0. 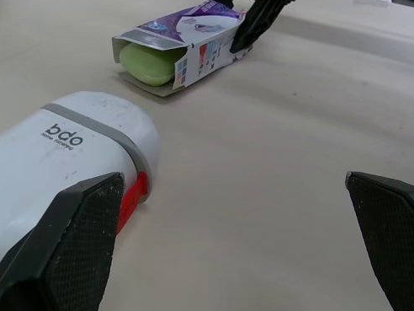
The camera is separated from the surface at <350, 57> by 392 millimetres.
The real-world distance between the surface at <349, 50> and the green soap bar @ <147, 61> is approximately 275 millimetres.
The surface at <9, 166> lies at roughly 143 millimetres from the camera.
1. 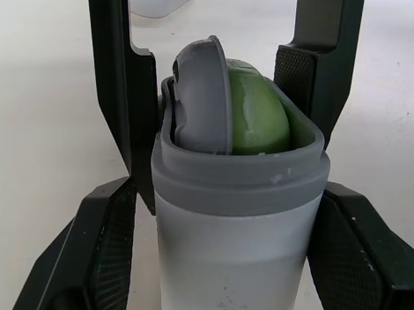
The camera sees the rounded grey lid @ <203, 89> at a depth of 78 millimetres.
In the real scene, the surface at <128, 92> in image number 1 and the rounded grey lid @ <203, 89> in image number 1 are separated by 22 millimetres, point to point.
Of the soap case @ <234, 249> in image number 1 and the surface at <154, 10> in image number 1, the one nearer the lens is the soap case @ <234, 249> in image number 1.
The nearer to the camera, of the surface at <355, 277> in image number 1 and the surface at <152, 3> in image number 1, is the surface at <355, 277> in image number 1.
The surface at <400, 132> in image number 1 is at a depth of 209 millimetres.
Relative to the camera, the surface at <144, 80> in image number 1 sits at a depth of 89 millimetres.
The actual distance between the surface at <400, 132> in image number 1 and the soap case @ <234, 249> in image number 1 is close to 175 millimetres.
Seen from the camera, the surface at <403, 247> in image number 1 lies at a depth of 66 millimetres.
